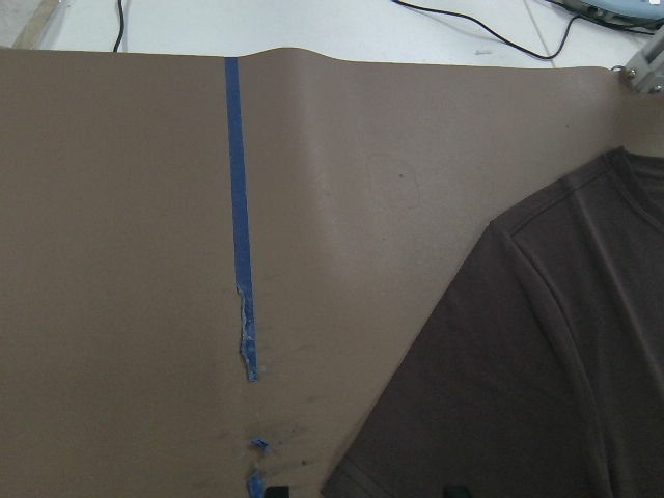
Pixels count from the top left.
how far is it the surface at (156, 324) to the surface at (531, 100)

35.9cm

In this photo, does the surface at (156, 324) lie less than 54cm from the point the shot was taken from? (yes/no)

yes

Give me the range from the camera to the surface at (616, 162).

40.7cm

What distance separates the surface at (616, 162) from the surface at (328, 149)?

24.8cm

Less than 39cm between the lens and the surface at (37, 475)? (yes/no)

yes

